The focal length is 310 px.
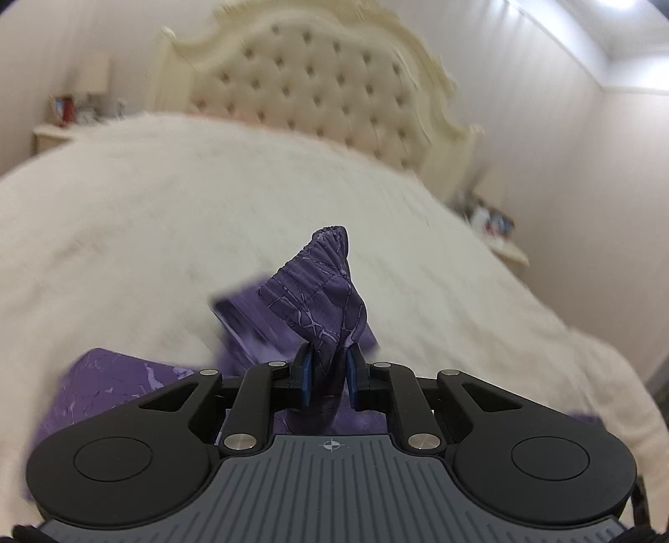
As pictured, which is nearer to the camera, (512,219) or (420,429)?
(420,429)

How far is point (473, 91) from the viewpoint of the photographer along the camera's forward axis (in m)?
1.244

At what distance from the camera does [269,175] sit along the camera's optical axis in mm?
904

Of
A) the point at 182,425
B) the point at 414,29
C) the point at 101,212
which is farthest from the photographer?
the point at 414,29

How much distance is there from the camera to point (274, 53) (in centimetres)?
109.1

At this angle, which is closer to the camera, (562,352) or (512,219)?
(562,352)

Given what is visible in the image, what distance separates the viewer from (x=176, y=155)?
78.5 cm

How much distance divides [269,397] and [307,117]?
1.459 meters

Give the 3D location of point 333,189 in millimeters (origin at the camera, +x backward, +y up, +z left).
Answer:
(-996, 315, 9)

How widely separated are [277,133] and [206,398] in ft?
4.470

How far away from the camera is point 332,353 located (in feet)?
0.436

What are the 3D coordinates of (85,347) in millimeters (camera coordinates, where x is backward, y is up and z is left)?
(-273, -76, 300)

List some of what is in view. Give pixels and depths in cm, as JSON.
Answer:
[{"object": "tufted headboard", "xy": [318, 84], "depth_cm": 120.4}]

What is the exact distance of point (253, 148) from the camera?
102.6cm

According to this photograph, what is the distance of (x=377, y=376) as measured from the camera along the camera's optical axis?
0.105 metres

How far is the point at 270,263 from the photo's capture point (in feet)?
1.841

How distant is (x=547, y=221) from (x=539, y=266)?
27.3 centimetres

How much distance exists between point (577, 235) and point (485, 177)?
0.613 meters
